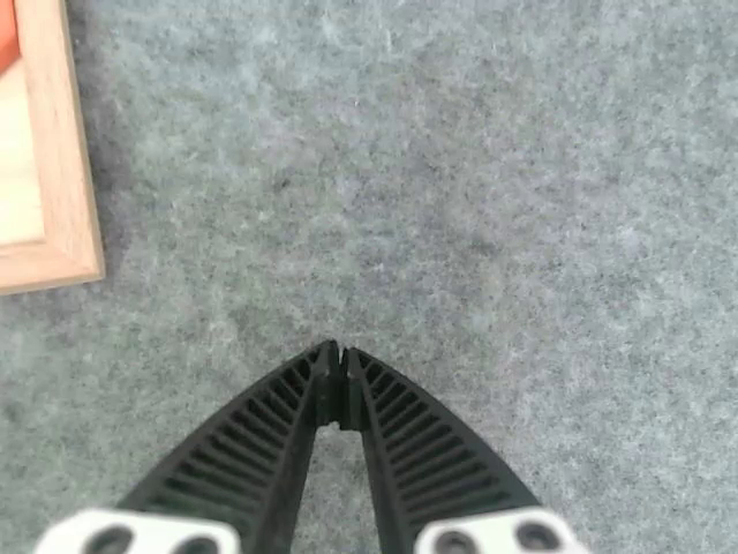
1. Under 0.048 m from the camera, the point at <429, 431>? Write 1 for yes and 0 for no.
0
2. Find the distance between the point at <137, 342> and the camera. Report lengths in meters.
0.13 m
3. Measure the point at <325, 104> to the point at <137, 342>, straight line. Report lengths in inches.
3 in
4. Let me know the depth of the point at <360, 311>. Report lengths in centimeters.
15 cm
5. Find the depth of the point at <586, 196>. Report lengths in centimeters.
18 cm
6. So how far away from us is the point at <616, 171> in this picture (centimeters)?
18 cm
